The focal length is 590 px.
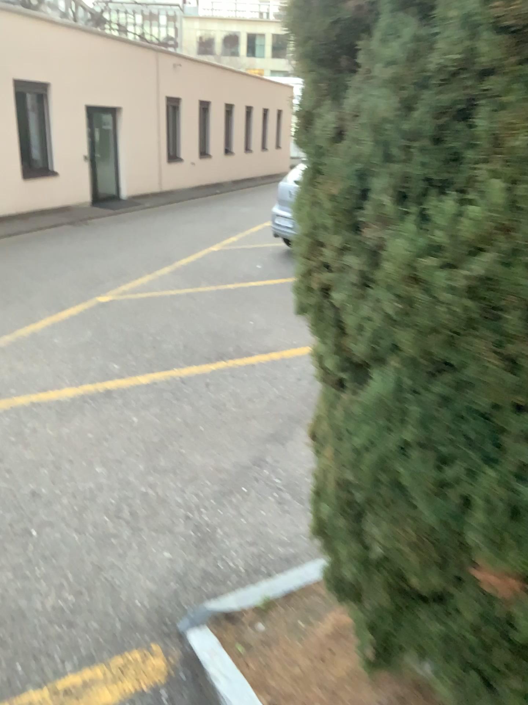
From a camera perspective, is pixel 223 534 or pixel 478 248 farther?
pixel 223 534

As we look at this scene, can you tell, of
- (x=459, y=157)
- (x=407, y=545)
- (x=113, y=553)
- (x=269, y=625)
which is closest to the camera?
(x=459, y=157)

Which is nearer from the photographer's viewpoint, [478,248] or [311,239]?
[478,248]

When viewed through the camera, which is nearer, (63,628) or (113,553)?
(63,628)

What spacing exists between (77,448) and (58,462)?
157mm

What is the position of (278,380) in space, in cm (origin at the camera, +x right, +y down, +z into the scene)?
(10, 24, 405)

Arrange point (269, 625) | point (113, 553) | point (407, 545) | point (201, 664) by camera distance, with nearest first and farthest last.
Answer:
1. point (407, 545)
2. point (201, 664)
3. point (269, 625)
4. point (113, 553)

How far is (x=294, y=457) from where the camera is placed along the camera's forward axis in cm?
303

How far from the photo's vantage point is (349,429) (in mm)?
1226

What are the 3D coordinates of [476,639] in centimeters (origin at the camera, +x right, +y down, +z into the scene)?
(44, 60, 121)

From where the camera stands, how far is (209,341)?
4723 mm

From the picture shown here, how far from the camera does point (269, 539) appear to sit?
239cm

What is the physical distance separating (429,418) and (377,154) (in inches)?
18.6

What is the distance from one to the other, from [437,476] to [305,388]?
2878mm

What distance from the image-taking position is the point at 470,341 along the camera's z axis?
0.90 metres

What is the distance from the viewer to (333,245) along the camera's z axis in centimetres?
112

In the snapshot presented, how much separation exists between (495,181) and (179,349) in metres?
3.85

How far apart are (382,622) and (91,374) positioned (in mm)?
3109

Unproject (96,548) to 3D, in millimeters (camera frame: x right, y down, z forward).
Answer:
(-655, 798, 2309)

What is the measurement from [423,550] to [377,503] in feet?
0.41

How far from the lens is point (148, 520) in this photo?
249cm

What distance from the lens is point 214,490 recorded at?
107 inches

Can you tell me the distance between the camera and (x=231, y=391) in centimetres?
384
